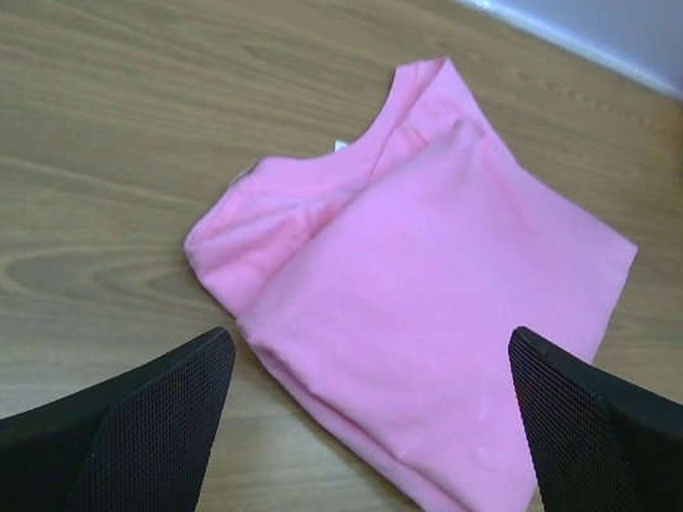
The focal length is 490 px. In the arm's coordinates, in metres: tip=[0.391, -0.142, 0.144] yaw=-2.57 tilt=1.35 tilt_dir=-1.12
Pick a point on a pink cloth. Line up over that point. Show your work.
Pink cloth: pixel (378, 266)
Spot straight below the gripper: (262, 408)
Gap right in the picture: about 0.049 m
Gap up in the picture: about 0.078 m
Picture right, in the arm's axes = (cos(yaw), sin(yaw)) = (cos(-2.57), sin(-2.57)) = (-0.841, -0.541)
Picture up, in the arm's axes = (-sin(yaw), cos(yaw)) = (0.541, -0.841)
Move = gap right * picture right + gap up * picture up = 0.049 * (-0.841, -0.541) + 0.078 * (0.541, -0.841) = (0.001, -0.092) m
New position = tip + move = (0.391, -0.142) + (0.001, -0.092) = (0.392, -0.234) m
Distance to move = sqrt(0.001^2 + (-0.092)^2) = 0.092 m
Lined up already (within 0.02 m)? 0.092 >= 0.02, so no
